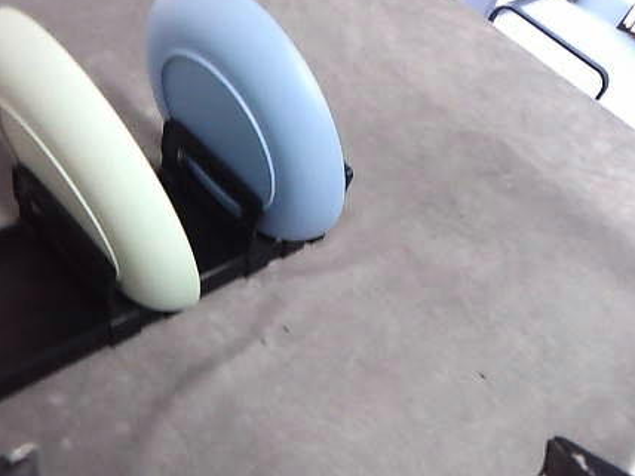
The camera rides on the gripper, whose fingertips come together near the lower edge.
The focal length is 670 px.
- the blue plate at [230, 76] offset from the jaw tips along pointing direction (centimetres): 31.7
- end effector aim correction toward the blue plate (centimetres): left 3.8, up 5.5
